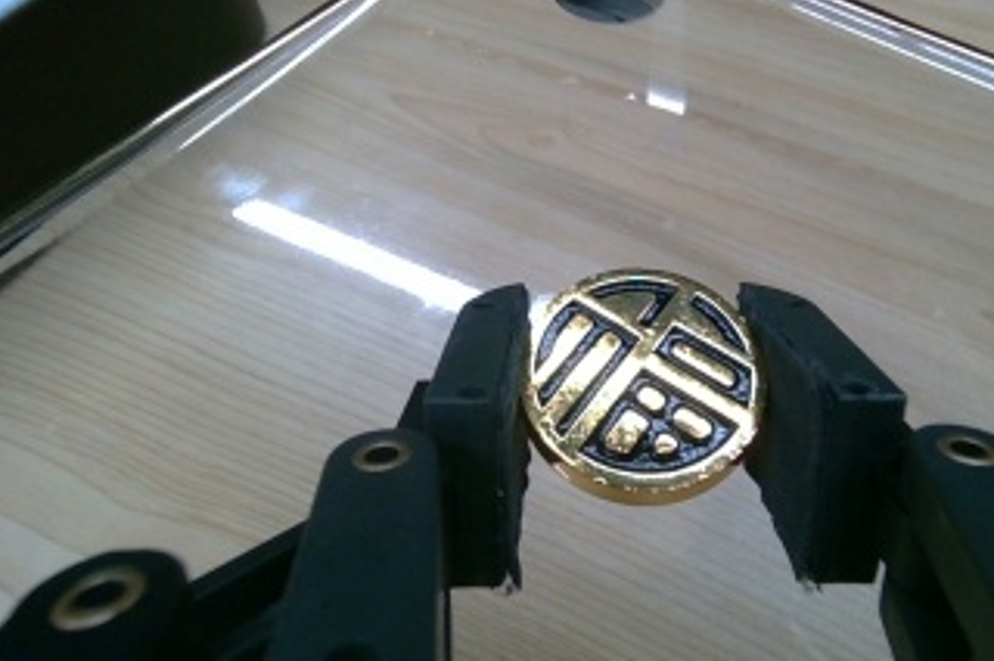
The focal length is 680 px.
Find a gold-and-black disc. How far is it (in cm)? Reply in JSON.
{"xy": [644, 377], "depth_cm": 8.9}
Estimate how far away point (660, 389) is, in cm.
8.8
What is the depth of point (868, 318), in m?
0.209
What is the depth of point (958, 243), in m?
0.225
